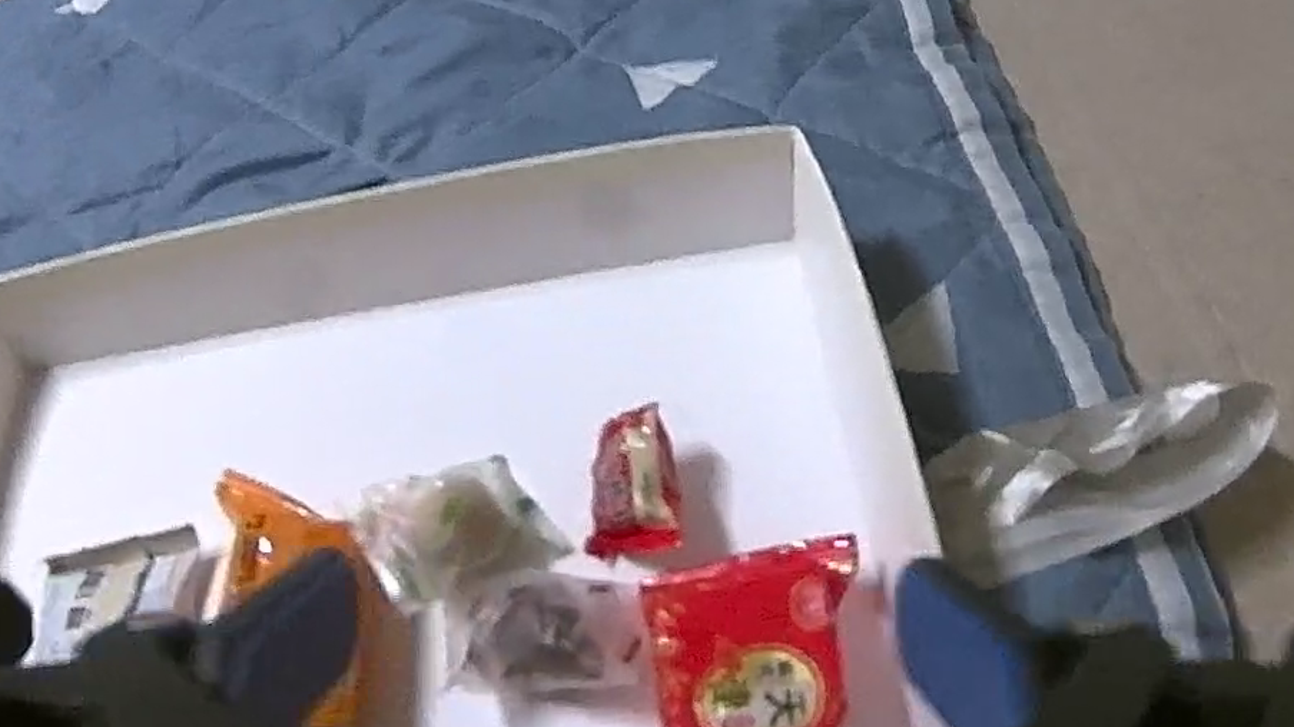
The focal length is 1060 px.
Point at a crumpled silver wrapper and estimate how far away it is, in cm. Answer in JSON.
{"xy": [1105, 465], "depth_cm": 28.0}
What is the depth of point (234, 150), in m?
0.45
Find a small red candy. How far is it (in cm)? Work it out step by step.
Pixel: (636, 482)
Edge pixels: (634, 408), (634, 560)
Size in the image = 560 - 408 = 152 px
Actual size ≈ 4.4 cm
Distance from the camera = focal length · actual size / size in the image = 1060 · 4.4 / 152 = 30.7 cm
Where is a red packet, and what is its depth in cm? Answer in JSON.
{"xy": [755, 666], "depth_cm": 25.2}
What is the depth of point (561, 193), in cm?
35.4
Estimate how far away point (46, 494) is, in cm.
35.0
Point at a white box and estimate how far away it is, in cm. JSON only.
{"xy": [404, 251], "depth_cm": 36.5}
